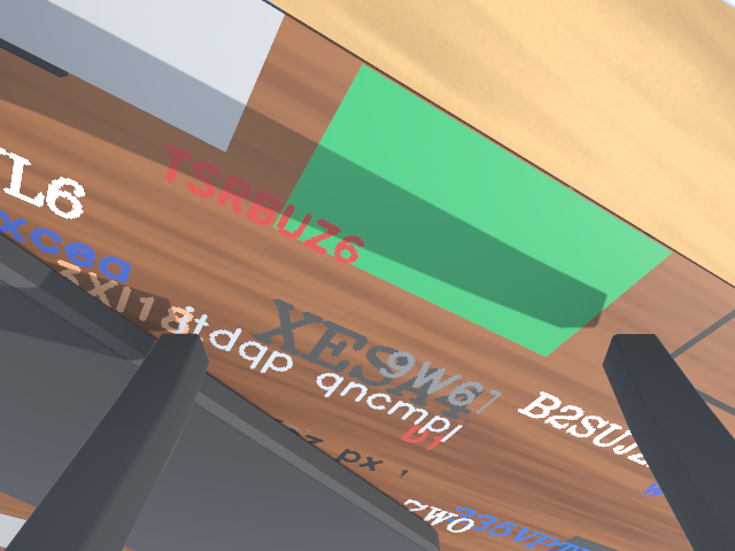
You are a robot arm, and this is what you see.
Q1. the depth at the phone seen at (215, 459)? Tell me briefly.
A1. I'd estimate 12.2 centimetres.

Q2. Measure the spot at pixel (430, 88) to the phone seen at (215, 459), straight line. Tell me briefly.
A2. About 9.7 centimetres, straight-line.

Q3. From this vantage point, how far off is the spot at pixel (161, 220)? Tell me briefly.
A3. Depth: 9.0 centimetres.

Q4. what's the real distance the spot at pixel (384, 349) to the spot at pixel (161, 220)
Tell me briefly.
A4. It comes to 5.1 centimetres.

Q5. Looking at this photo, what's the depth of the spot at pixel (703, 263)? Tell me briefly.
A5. 9.2 centimetres, roughly.

